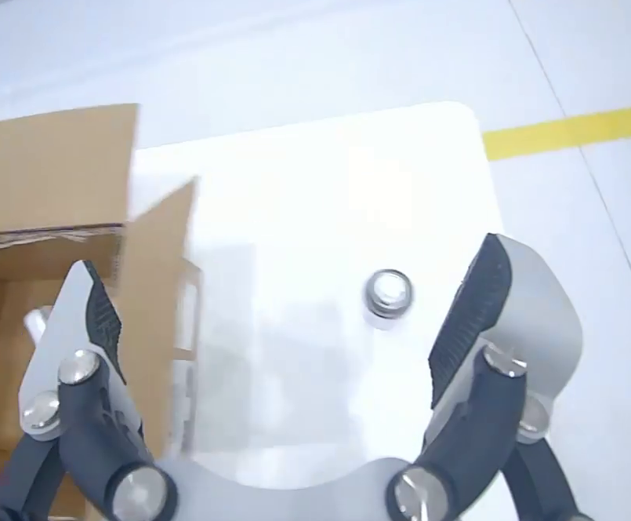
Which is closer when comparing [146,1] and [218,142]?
[218,142]

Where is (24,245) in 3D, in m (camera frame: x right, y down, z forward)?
(-0.288, -0.012, 0.364)

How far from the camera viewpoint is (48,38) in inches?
60.43

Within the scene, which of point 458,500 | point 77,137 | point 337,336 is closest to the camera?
point 458,500

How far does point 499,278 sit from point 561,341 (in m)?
0.018

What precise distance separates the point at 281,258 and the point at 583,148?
102.6cm

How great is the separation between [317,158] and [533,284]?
0.421 meters

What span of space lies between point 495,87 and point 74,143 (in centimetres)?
119.0

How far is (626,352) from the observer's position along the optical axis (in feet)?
2.898

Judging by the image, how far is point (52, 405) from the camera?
7.9 centimetres

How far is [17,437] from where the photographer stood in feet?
1.459

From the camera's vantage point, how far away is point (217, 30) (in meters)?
1.383

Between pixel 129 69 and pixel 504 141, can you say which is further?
pixel 129 69

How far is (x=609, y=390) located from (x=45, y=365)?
1.093 metres

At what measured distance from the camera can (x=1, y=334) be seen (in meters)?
0.485

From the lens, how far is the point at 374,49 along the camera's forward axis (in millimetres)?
1230

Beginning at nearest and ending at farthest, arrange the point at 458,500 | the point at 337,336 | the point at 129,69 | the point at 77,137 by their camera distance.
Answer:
the point at 458,500 < the point at 77,137 < the point at 337,336 < the point at 129,69

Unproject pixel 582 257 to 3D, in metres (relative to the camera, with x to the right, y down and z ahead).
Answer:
(0.671, -0.003, 0.955)

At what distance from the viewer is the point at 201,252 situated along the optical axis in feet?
1.553

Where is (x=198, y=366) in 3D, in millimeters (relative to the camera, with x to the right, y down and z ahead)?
(-130, 120, 438)

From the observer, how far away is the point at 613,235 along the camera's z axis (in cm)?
95.7

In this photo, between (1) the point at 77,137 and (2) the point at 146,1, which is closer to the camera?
(1) the point at 77,137
